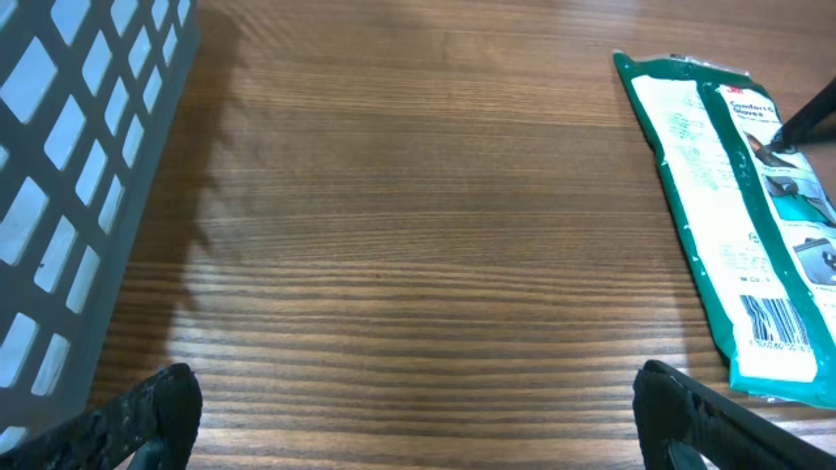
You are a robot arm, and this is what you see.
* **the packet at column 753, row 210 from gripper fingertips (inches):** 12.0
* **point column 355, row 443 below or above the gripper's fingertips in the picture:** below
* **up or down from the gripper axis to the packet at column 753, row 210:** down
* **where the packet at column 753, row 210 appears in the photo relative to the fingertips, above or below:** above
